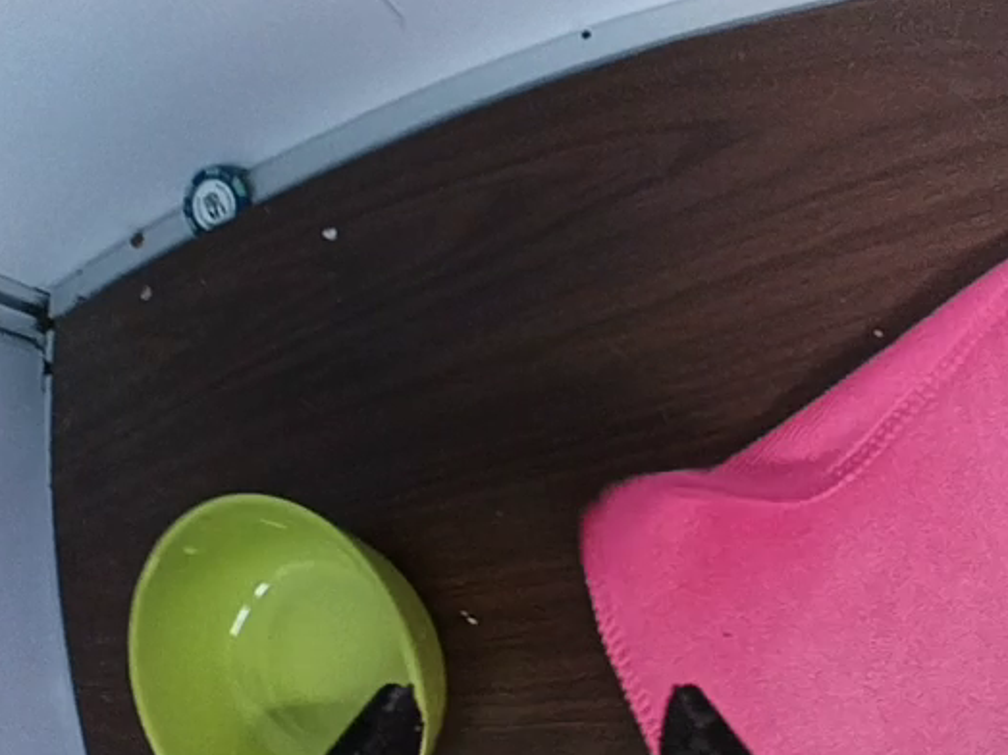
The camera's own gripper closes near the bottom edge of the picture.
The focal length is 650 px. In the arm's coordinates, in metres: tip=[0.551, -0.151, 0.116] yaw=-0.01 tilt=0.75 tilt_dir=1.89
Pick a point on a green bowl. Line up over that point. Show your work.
Green bowl: at (268, 623)
Going straight down, the gripper lands at: (631, 646)
Error right in the image ≈ -0.125 m
Error up in the image ≈ 0.000 m
Image right, in the arm's axes = (cos(yaw), sin(yaw)) = (cos(-0.01), sin(-0.01)) = (1.000, -0.010)
Image up, in the arm's axes = (-sin(yaw), cos(yaw)) = (0.010, 1.000)
Move = error right × image right + error up × image up = -0.125 × (1.000, -0.010) + 0.000 × (0.010, 1.000) = (-0.125, 0.001) m
Goal = tip + move = (0.551, -0.151) + (-0.125, 0.001) = (0.426, -0.150) m
Distance to move = √((-0.125)² + 0.001²) = 0.125 m
Lined up to begin with (within 0.02 m)? 0.125 ≥ 0.02, so no
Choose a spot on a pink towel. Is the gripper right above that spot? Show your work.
Pink towel: at (893, 590)
Going straight down, the gripper lands at: (631, 646)
Error right in the image ≈ 0.080 m
Error up in the image ≈ 0.012 m
Image right, in the arm's axes = (cos(yaw), sin(yaw)) = (cos(-0.01), sin(-0.01)) = (1.000, -0.010)
Image up, in the arm's axes = (-sin(yaw), cos(yaw)) = (0.010, 1.000)
Move = error right × image right + error up × image up = 0.080 × (1.000, -0.010) + 0.012 × (0.010, 1.000) = (0.080, 0.011) m
Goal = tip + move = (0.551, -0.151) + (0.080, 0.011) = (0.631, -0.140) m
Distance to move = √(0.080² + 0.011²) = 0.081 m
Lined up (within 0.02 m)? 0.081 ≥ 0.02, so no
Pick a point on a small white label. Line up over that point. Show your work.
Small white label: at (212, 205)
Going straight down, the gripper lands at: (631, 646)
Error right in the image ≈ -0.200 m
Error up in the image ≈ 0.191 m
Image right, in the arm's axes = (cos(yaw), sin(yaw)) = (cos(-0.01), sin(-0.01)) = (1.000, -0.010)
Image up, in the arm's axes = (-sin(yaw), cos(yaw)) = (0.010, 1.000)
Move = error right × image right + error up × image up = -0.200 × (1.000, -0.010) + 0.191 × (0.010, 1.000) = (-0.198, 0.193) m
Goal = tip + move = (0.551, -0.151) + (-0.198, 0.193) = (0.353, 0.042) m
Distance to move = √((-0.198)² + 0.193²) = 0.277 m
Lined up to begin with (within 0.02 m)? 0.277 ≥ 0.02, so no
